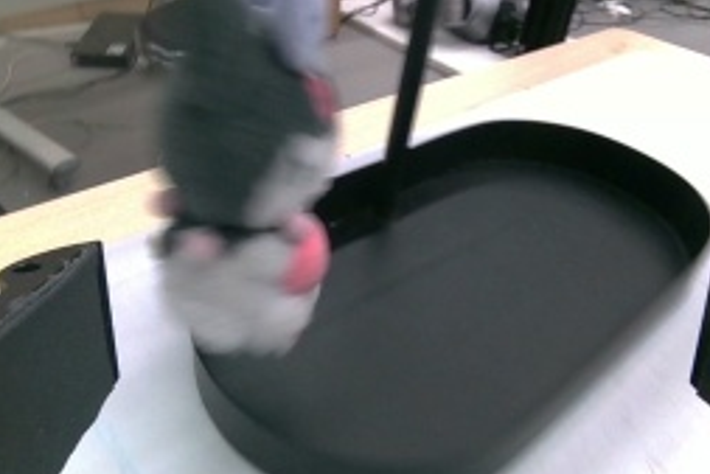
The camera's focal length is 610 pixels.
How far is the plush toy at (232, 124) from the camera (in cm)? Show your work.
Actual span ≈ 4.8 cm
Edge pixels: (164, 122), (335, 129)
Span in pixels = √((335 − 164)² + (129 − 122)²) = 171 px
Distance = focal length × actual span / span in pixels = 610 × 4.8 / 171 = 17.1 cm
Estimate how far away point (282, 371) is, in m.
0.250
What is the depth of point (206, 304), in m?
0.192
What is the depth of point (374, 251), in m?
0.318
